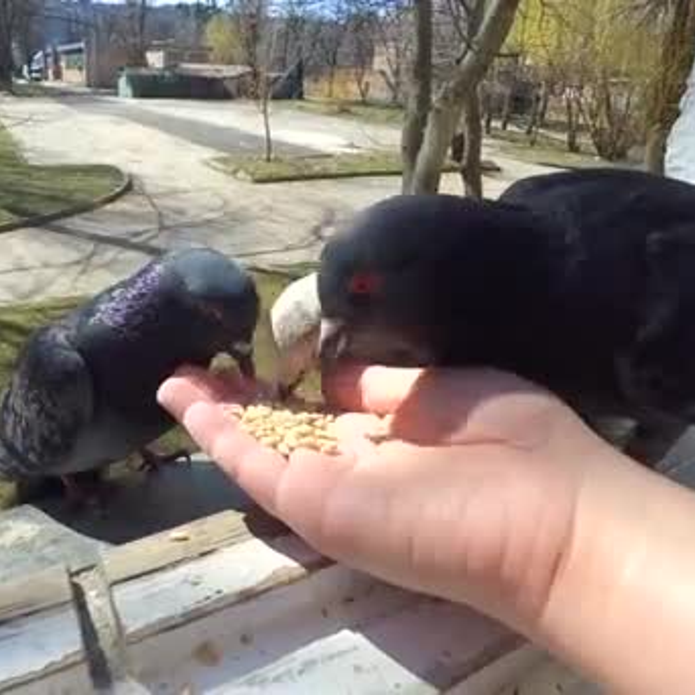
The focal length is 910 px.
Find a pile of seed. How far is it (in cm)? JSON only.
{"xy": [287, 427], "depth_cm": 36.8}
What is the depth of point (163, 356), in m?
0.452
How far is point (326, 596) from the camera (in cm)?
32.1
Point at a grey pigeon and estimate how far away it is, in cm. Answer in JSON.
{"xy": [596, 295], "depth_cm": 37.3}
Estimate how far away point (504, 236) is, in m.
0.366
